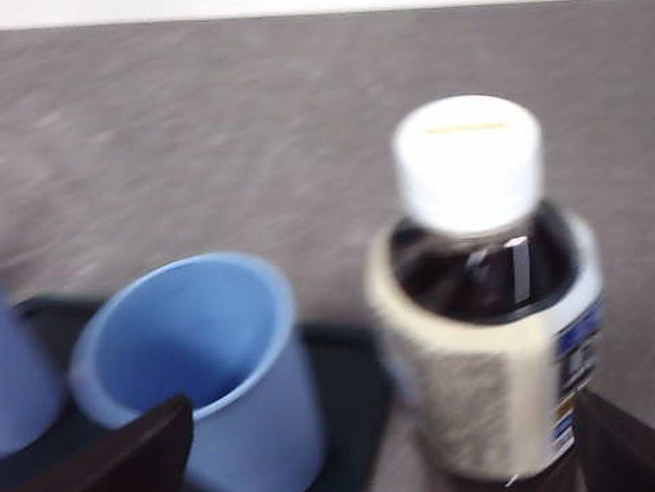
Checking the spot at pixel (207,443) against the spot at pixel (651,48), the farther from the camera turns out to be the spot at pixel (651,48).
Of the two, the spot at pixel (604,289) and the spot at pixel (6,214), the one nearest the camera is the spot at pixel (604,289).
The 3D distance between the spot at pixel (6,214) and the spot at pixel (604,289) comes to 440 mm.
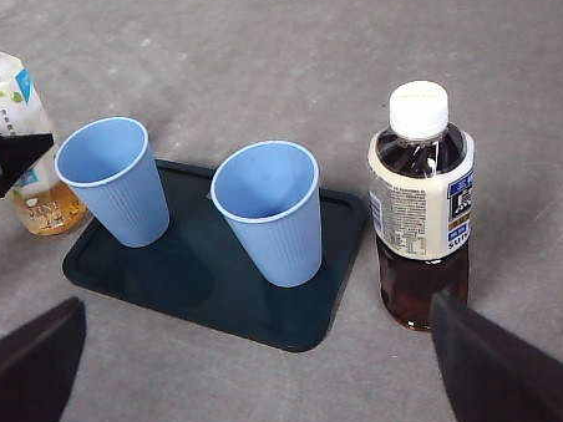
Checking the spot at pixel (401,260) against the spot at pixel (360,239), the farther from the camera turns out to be the spot at pixel (360,239).
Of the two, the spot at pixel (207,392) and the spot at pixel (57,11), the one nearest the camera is the spot at pixel (207,392).
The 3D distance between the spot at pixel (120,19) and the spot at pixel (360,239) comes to 532 mm.
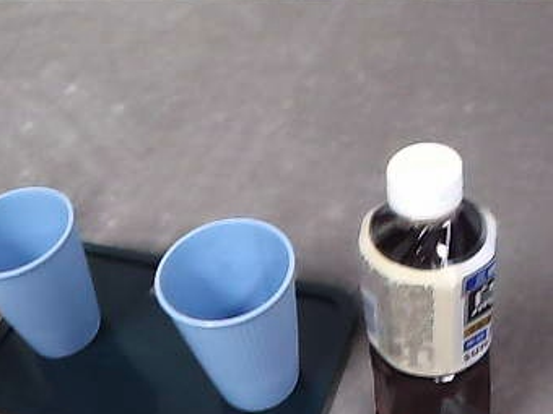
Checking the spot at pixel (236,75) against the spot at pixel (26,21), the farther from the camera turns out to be the spot at pixel (26,21).
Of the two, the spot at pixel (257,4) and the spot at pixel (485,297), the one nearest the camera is the spot at pixel (485,297).
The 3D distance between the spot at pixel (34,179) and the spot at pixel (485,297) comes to 474 mm.
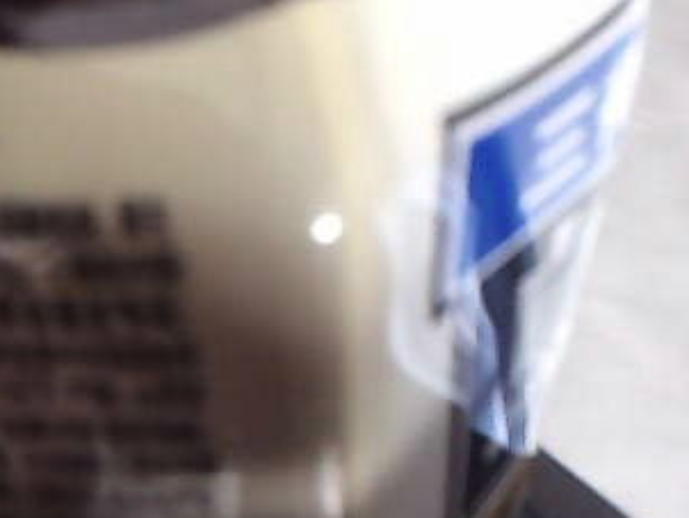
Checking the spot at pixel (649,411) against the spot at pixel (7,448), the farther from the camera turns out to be the spot at pixel (649,411).
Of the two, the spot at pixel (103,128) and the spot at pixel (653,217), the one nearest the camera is the spot at pixel (103,128).
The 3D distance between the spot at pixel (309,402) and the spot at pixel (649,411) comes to 514 mm.
